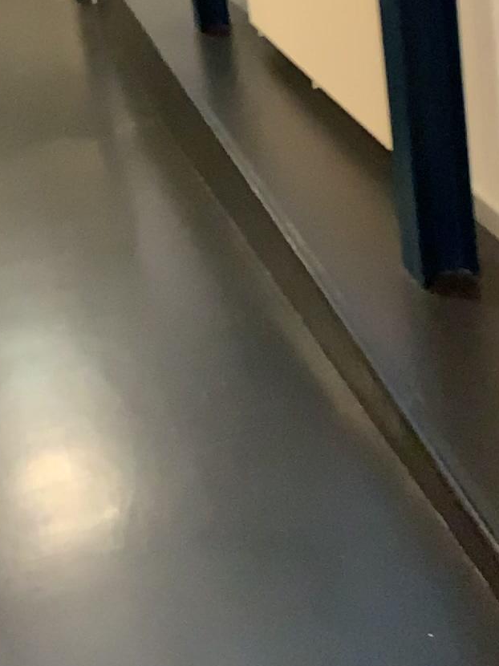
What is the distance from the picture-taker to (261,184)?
13.7 ft

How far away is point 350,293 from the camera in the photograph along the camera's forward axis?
3.24 meters

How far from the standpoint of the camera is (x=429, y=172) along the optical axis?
3121 mm

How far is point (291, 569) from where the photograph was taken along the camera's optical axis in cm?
252

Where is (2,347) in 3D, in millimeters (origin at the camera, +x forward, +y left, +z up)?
(3877, 731, -38)

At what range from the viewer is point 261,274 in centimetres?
406

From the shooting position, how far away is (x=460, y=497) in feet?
8.02

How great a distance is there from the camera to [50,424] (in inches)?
131

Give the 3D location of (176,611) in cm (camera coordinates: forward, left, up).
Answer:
(245, 13, -51)

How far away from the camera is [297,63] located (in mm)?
4683

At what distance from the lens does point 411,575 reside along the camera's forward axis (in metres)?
2.44
